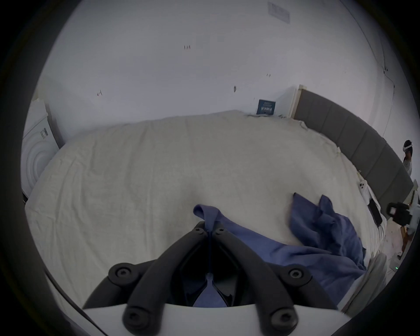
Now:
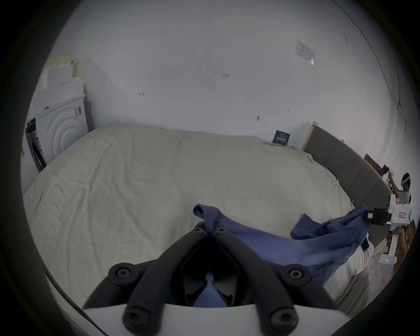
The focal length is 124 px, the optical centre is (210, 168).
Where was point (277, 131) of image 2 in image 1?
[260, 101]
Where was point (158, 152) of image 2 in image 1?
[117, 155]
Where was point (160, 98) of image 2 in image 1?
[118, 93]
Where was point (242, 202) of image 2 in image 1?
[223, 203]
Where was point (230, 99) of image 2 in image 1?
[197, 74]
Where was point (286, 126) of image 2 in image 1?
[269, 94]
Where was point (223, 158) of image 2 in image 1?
[195, 143]
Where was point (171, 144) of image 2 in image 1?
[132, 141]
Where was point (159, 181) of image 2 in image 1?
[114, 194]
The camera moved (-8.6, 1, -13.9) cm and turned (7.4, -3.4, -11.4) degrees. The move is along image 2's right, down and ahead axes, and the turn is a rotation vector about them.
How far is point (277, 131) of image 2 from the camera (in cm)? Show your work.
Match in image 1: (260, 101)
Lens distortion: too large to triangulate
Estimated depth ≈ 102.8 cm
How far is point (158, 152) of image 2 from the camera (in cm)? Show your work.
Match in image 1: (117, 155)
Lens distortion: too large to triangulate
Estimated depth ≈ 58.4 cm
